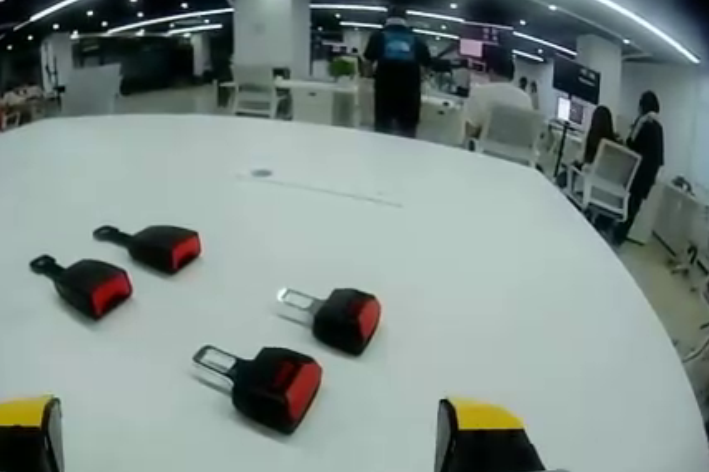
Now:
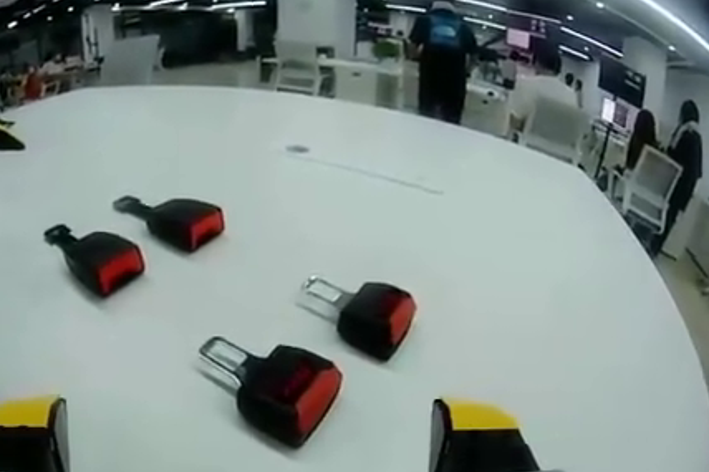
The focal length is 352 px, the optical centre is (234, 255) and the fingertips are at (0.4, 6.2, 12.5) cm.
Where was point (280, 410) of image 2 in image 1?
[272, 401]
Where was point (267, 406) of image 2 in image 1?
[260, 398]
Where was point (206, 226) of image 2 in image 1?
[185, 249]
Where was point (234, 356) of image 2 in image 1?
[224, 361]
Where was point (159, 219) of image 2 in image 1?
[140, 245]
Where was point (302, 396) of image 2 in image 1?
[290, 387]
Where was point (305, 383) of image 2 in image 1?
[291, 376]
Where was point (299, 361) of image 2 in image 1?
[283, 359]
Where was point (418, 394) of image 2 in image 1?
[391, 387]
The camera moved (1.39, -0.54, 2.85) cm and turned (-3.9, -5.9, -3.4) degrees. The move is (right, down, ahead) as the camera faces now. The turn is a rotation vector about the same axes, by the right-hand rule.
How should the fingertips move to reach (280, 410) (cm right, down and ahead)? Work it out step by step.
Match in image 1: (272, 401)
Lens distortion: small
With the camera's turn undone = (272, 401) rotated by (3.9, 5.9, 3.4) degrees = (300, 379)
Parallax in y = 379 - 410 = -31 px
Pixels from centre = 379 - 255 = 124 px
Depth = (focal length · move down - pixels from centre · move ahead) / parallax = (352 · (-0.54) - 124 · 2.85) / (-31) = (-190.08 - 353.4) / (-31) = -543.48 / (-31) = 17.5 cm
Right of the camera ≈ 2.4 cm
Down from the camera ≈ 8.4 cm
Offset = (right, down, depth) - fingertips = (2.4, 8.4, 17.5) - (0.4, 6.2, 12.5) = (2.0, 2.2, 5.0) cm
Would closing now pinch that exact spot? no
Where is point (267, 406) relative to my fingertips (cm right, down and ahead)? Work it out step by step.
Match in image 1: (260, 398)
Lens distortion: small
With the camera's turn undone = (260, 398) rotated by (3.9, 5.9, 3.4) degrees = (288, 375)
Parallax in y = 375 - 406 = -31 px
Pixels from centre = 375 - 255 = 120 px
Depth = (focal length · move down - pixels from centre · move ahead) / parallax = (352 · (-0.54) - 120 · 2.85) / (-31) = (-190.08 - 342) / (-31) = -532.08 / (-31) = 17.2 cm
Right of the camera ≈ 1.7 cm
Down from the camera ≈ 8.0 cm
Offset = (right, down, depth) - fingertips = (1.7, 8.0, 17.2) - (0.4, 6.2, 12.5) = (1.3, 1.8, 4.7) cm
Would closing now pinch that exact spot? no
